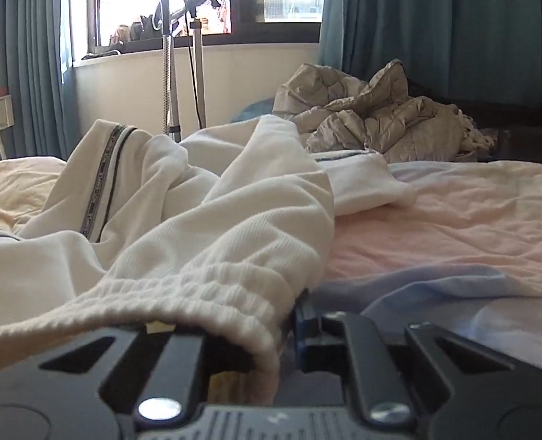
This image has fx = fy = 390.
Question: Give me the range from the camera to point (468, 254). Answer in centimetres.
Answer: About 39.7 centimetres from the camera.

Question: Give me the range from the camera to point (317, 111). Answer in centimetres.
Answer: About 123.8 centimetres from the camera.

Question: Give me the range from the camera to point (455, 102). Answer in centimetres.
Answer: About 153.6 centimetres from the camera.

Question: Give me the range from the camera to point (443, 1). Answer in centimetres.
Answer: About 136.6 centimetres from the camera.

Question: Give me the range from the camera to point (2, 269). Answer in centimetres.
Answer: About 19.5 centimetres from the camera.

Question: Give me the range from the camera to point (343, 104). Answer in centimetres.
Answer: About 120.5 centimetres from the camera.

